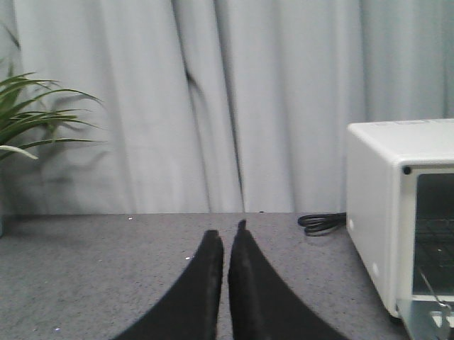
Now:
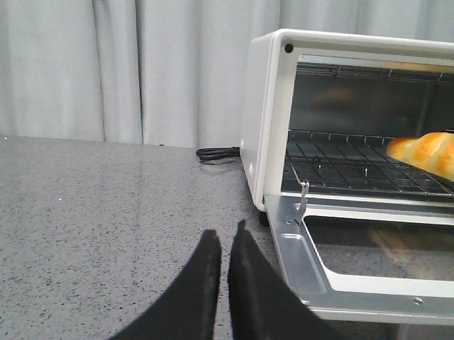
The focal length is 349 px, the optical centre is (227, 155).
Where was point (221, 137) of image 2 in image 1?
[317, 198]
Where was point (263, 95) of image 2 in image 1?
[384, 209]
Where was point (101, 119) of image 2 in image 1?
[205, 192]
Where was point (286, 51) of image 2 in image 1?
[405, 173]
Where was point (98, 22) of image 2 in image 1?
[197, 111]
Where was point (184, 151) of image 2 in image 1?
[285, 217]
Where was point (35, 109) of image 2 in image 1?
[150, 189]
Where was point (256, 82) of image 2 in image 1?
[367, 181]
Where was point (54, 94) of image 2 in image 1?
[164, 175]
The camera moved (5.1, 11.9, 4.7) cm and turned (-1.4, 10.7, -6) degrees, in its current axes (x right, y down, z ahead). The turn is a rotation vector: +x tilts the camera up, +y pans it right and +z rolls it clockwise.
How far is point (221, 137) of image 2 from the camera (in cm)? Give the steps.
In image 1: (317, 198)
Lens distortion: small
Without the rotation = (317, 198) rotated by (1.4, -10.7, 6) degrees = (246, 194)
Parallax in y = 194 − 137 = 57 px
Pixels from centre = 194 − 155 = 39 px
Depth = (focal length × move down − pixels from centre × move ahead) ÷ parallax = (349 × 11.9 − 39 × 4.7) ÷ 57 = (4153.1 − 183.3) ÷ 57 = 3969.8 ÷ 57 = 69.6 cm
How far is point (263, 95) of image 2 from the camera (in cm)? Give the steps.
In image 1: (384, 209)
Lens distortion: small
Without the rotation = (384, 209) rotated by (1.4, -10.7, 6) degrees = (305, 209)
Parallax in y = 209 − 95 = 114 px
Pixels from centre = 209 − 155 = 54 px
Depth = (focal length × move down − pixels from centre × move ahead) ÷ parallax = (349 × 11.9 − 54 × 4.7) ÷ 114 = (4153.1 − 253.8) ÷ 114 = 3899.3 ÷ 114 = 34.2 cm
